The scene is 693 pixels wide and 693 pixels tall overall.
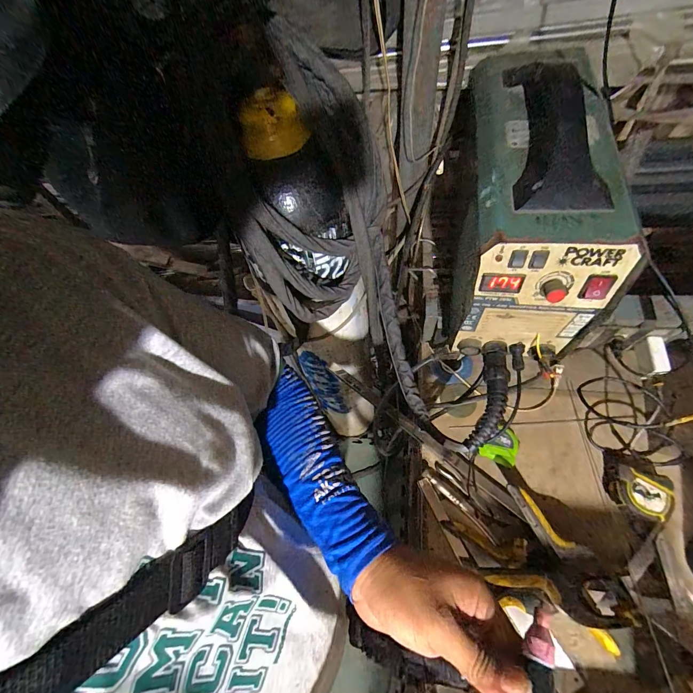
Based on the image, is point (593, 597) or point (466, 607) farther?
point (593, 597)

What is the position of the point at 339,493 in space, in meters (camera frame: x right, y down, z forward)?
(-0.006, 0.138, 0.310)

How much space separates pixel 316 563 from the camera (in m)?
0.33

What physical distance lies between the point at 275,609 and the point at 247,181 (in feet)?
1.46

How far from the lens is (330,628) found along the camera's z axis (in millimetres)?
308

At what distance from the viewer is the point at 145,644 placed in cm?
17.6

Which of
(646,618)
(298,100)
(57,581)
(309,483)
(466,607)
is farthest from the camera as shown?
(646,618)

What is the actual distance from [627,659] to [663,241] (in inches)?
48.87

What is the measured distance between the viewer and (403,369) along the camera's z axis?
51.4 cm

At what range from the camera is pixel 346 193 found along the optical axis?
1.533ft

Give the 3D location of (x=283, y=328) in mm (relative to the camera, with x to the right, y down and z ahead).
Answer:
(-134, -39, 702)

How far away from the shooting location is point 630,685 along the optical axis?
46.7 centimetres

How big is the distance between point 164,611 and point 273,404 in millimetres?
201

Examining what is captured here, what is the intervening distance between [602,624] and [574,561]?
0.238ft

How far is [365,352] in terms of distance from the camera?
896 mm

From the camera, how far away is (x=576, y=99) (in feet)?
1.09

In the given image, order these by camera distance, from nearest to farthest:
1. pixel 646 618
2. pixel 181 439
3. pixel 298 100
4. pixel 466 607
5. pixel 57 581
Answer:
pixel 57 581 < pixel 181 439 < pixel 466 607 < pixel 298 100 < pixel 646 618

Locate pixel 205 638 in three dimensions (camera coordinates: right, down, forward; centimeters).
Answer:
(-9.1, 18.8, 21.1)

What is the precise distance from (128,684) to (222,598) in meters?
0.06

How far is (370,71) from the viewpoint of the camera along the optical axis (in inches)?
21.03

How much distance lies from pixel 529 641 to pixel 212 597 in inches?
8.42

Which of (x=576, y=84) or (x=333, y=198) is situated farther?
(x=333, y=198)

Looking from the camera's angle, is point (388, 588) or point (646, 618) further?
point (646, 618)
